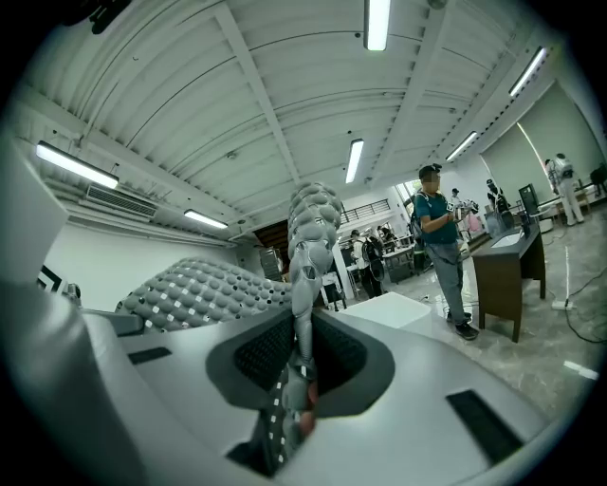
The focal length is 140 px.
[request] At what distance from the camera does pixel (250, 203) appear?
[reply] 3.21 meters
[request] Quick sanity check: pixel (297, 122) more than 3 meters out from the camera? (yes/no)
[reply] No
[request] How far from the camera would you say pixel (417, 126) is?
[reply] 1.84 meters
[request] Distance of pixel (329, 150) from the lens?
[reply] 2.22 meters
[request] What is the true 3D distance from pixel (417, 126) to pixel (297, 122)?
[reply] 2.33 meters
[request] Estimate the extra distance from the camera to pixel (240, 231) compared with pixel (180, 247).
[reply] 1.27 meters
